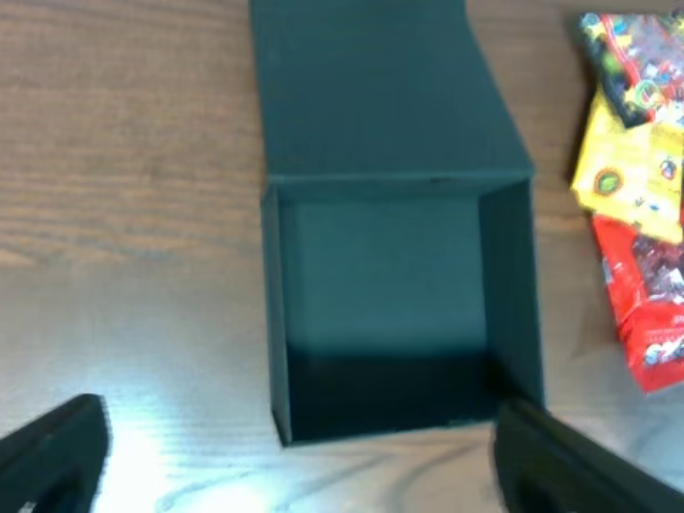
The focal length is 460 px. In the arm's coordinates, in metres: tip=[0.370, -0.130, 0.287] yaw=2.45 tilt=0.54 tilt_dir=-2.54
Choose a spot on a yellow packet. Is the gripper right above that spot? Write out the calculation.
Yellow packet: at (627, 184)
Where the gripper would land: (236, 318)
Offset right in the picture ≈ 0.343 m
Offset up in the picture ≈ 0.122 m
Picture right, in the arm's axes = (cos(yaw), sin(yaw)) = (cos(2.45), sin(2.45)) = (-0.770, 0.638)
Picture up, in the arm's axes = (-sin(yaw), cos(yaw)) = (-0.638, -0.770)
Move = offset right * picture right + offset up * picture up = 0.343 * (-0.770, 0.638) + 0.122 * (-0.638, -0.770) = (-0.342, 0.125) m
New position = tip + move = (0.370, -0.130) + (-0.342, 0.125) = (0.028, -0.005) m
Distance to move = sqrt((-0.342)^2 + 0.125^2) = 0.364 m
Lined up (within 0.02 m)? 0.364 >= 0.02, so no
